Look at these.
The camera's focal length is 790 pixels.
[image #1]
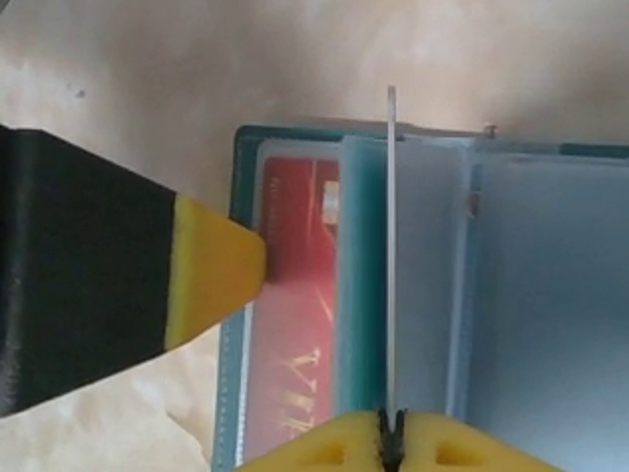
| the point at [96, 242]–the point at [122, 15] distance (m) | 0.134 |
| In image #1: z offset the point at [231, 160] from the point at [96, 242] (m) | 0.067 |
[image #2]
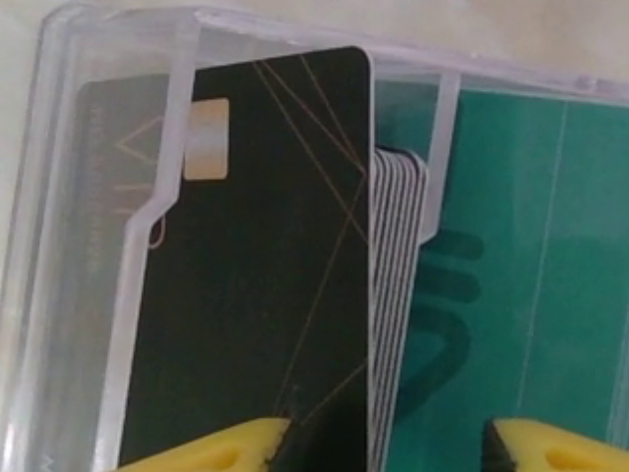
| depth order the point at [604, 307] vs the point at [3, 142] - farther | point at [3, 142] |
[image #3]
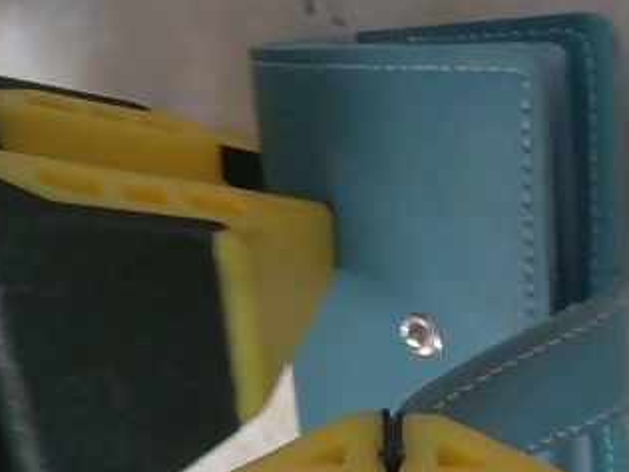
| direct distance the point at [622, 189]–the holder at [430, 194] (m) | 0.032 |
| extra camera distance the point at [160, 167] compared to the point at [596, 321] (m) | 0.050 |
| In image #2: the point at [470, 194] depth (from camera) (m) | 0.098 |
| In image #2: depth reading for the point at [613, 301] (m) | 0.087 |
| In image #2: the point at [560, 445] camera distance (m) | 0.081 |
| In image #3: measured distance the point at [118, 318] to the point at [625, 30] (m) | 0.094 |
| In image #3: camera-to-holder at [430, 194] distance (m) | 0.134 |
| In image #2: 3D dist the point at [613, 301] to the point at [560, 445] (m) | 0.018 |
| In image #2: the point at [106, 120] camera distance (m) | 0.137 |
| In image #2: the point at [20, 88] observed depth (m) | 0.132 |
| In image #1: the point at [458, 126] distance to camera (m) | 0.185 |
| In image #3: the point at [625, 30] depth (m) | 0.127 |
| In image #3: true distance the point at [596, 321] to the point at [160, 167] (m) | 0.095 |
